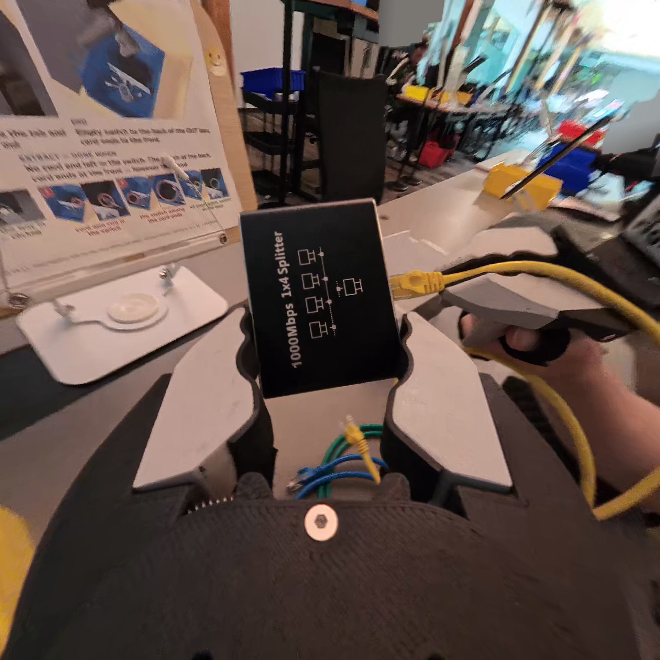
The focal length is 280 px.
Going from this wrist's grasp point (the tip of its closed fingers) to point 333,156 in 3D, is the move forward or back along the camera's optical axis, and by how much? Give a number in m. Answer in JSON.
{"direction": "forward", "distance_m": 0.755}

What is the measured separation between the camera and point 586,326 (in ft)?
0.458

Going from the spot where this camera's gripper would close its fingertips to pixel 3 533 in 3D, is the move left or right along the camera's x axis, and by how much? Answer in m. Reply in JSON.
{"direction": "left", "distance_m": 0.225}

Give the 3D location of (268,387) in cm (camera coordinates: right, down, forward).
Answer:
(-2.6, 2.4, 11.5)

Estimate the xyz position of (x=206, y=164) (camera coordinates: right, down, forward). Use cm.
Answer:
(-14.2, -19.0, 31.8)

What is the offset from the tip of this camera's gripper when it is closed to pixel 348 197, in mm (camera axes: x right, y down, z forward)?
(68, -480, 880)

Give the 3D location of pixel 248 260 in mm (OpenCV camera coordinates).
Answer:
(-36, -31, 123)

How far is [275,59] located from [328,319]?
6.129 metres

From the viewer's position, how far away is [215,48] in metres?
0.294

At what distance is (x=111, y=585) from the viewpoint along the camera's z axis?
0.140 ft

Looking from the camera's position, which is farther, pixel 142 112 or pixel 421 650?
pixel 142 112

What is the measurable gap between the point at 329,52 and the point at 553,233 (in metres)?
3.216

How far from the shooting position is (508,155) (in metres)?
2.067

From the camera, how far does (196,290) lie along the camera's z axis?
0.464m

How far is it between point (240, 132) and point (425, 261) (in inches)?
14.69

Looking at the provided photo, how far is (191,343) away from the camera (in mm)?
394

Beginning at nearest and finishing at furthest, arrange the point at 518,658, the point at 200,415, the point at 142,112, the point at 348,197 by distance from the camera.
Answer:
the point at 518,658
the point at 200,415
the point at 142,112
the point at 348,197

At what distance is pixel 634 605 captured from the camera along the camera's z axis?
27.2 cm

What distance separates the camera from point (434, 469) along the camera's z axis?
63 mm

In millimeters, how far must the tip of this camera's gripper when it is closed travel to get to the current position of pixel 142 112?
289

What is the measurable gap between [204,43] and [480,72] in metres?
6.725

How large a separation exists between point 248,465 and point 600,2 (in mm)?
7236

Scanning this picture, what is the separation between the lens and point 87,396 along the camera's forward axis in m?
0.318

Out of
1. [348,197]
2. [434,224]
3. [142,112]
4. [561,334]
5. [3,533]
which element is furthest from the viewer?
[348,197]

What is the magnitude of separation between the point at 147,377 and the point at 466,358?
0.376m

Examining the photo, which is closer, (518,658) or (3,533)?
(518,658)
